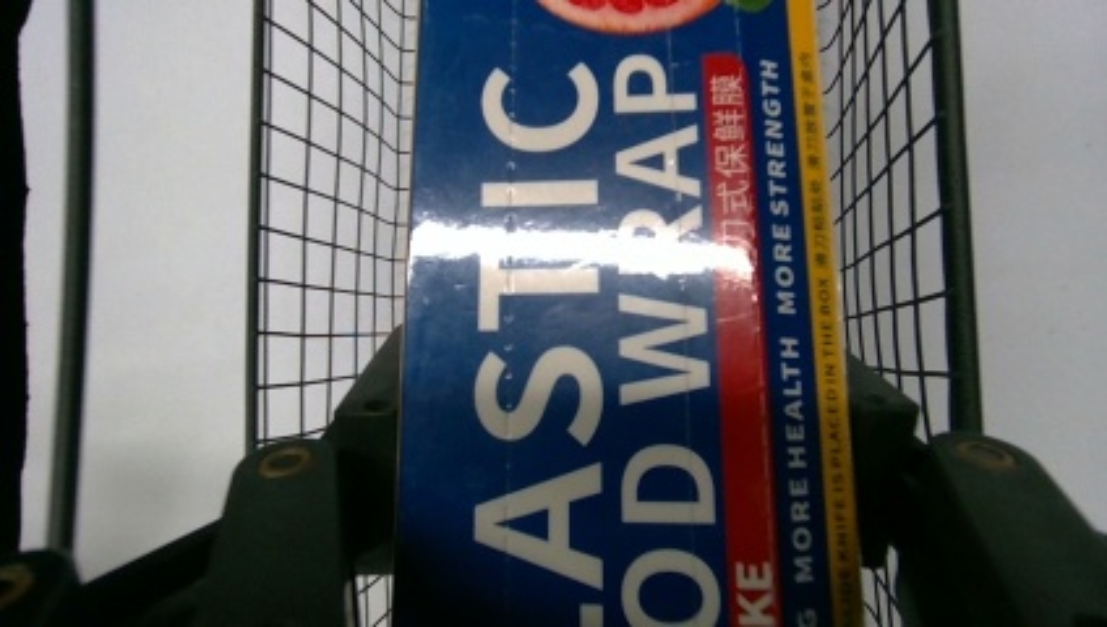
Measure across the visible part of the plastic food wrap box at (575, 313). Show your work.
Physical span: about 4.9 cm
Opposite edges: (405, 313), (839, 313)
Apparent span = 839 - 405 = 434 px
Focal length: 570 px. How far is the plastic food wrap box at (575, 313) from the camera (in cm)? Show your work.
Depth = focal length * physical span / apparent span = 570 * 4.9 / 434 = 6.4 cm
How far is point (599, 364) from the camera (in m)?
0.063
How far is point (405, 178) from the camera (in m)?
0.210
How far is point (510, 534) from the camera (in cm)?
6.2
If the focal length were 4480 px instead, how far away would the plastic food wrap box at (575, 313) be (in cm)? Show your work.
Depth = focal length * physical span / apparent span = 4480 * 4.9 / 434 = 50.6 cm
